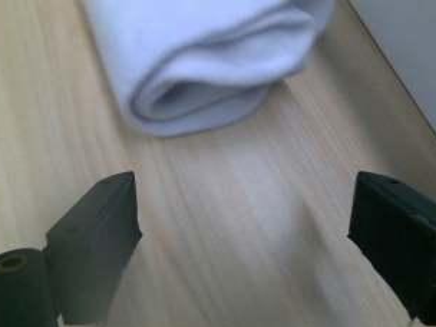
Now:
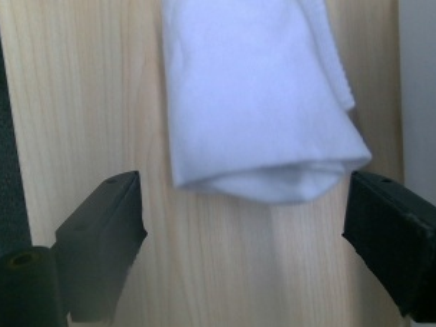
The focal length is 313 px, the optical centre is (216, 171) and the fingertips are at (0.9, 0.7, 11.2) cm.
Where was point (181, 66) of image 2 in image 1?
out of view
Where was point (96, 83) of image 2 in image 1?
[19, 63]
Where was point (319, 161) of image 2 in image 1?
[278, 10]
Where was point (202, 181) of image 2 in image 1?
[150, 76]
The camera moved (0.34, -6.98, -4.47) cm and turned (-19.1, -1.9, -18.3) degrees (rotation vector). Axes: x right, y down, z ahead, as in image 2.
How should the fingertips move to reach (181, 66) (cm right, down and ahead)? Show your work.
Same point in image 1: out of view, so can't triangulate
Estimated depth ≈ 13.2 cm
Right of the camera = (x - centre x) · depth / focal length = (181 - 216) · 13.2 / 313 = -1.5 cm
Down from the camera = (y - centre y) · depth / focal length = (66 - 171) · 13.2 / 313 = -4.4 cm
Offset = (right, down, depth) - fingertips = (-1.5, -4.4, 13.2) - (0.9, 0.7, 11.2) = (-2.4, -5.1, 2.0) cm
Between the fingers? no
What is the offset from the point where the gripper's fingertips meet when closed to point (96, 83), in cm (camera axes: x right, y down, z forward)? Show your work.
Same point in image 1: (19, 63)
Lens distortion: small
Corrected for the turn = (19, 63) rotated by (19.1, 1.9, 18.3) degrees = (60, -143)
Parallax in y = -143 - 83 = -226 px
Pixels from centre = -143 - 171 = -314 px
Depth = (focal length · move down - pixels from centre · move ahead) / parallax = (313 · (-6.98) - (-314) · (-4.47)) / (-226) = (-2184.74 - 1403.58) / (-226) = -3588.32 / (-226) = 15.9 cm
Right of the camera = (x - centre x) · depth / focal length = (96 - 216) · 15.9 / 313 = -6.1 cm
Down from the camera = (y - centre y) · depth / focal length = (83 - 171) · 15.9 / 313 = -4.5 cm
Offset = (right, down, depth) - fingertips = (-6.1, -4.5, 15.9) - (0.9, 0.7, 11.2) = (-7.0, -5.2, 4.7) cm
Between the fingers? no
